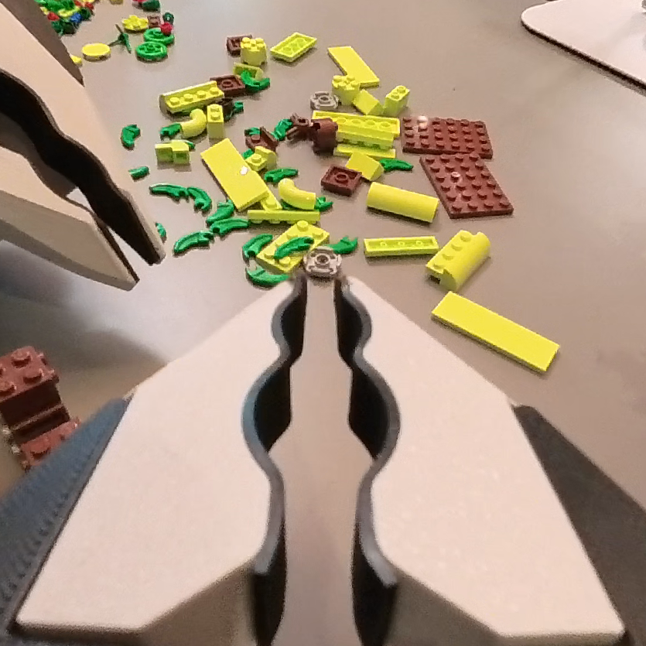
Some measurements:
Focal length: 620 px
Of the two, pixel column 160, row 440 and pixel column 107, row 346, which one is farther back? Answer in a sentence.
Answer: The more distant is pixel column 107, row 346.
Find the distance between pixel column 449, row 135 and pixel column 240, row 233. Tell me briefly.
Answer: 13.4 cm
which is deeper pixel column 449, row 135 or pixel column 240, row 233
Answer in a sentence.
Answer: Pixel column 449, row 135 is the more distant one.
Taking depth into account, what's the distance between pixel column 361, row 269 and pixel column 323, row 276? Tell me briefly.
Answer: Straight line: 1.9 cm.
how much further back is pixel column 124, row 152 compared to pixel column 323, row 276
Answer in a sentence.
Answer: It's 5.4 cm farther away.
Compute the depth of pixel column 361, row 269 in camera coordinates. Tell me briefly.
Answer: About 26.7 cm from the camera.
Please determine how far apart pixel column 124, row 152 and pixel column 160, row 440 are. Tell me briefly.
Answer: Estimated: 25.9 cm.
